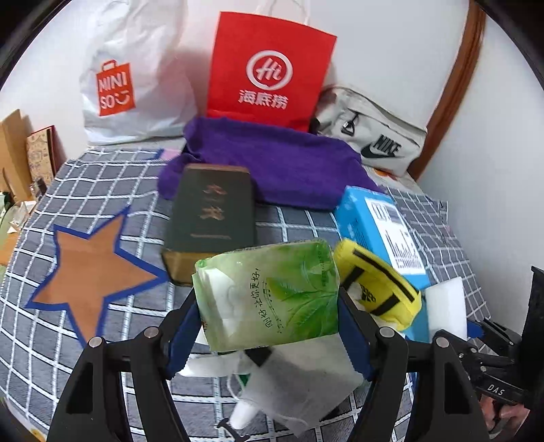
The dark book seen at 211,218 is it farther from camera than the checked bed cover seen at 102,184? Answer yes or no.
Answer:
No.
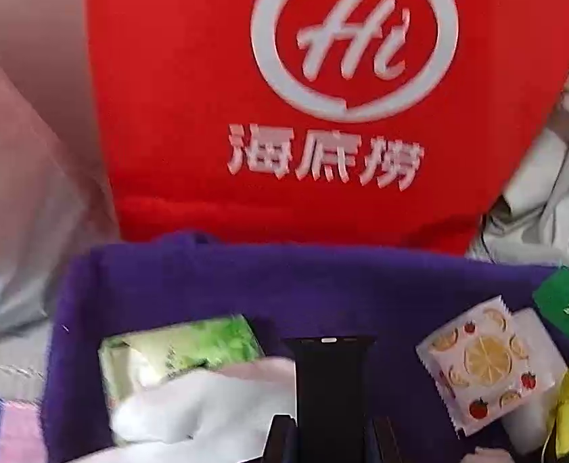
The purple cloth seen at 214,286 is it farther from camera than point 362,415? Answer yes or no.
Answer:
Yes.
